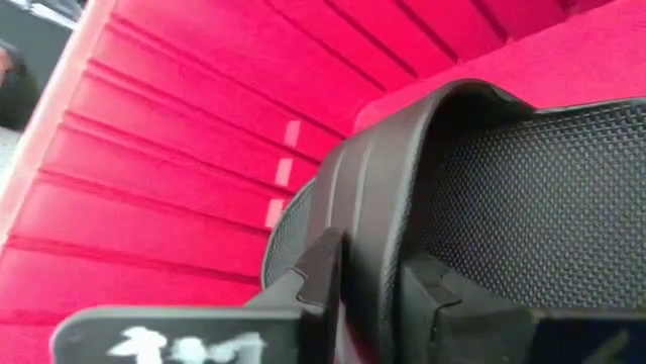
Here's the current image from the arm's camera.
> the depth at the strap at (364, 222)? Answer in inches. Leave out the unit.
3.6
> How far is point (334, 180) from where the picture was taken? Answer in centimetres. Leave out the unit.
11.7
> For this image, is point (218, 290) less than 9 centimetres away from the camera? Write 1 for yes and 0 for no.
0
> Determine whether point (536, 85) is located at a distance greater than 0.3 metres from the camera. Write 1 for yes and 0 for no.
0
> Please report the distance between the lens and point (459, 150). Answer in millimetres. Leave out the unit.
130
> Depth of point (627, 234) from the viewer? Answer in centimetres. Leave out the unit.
10.2
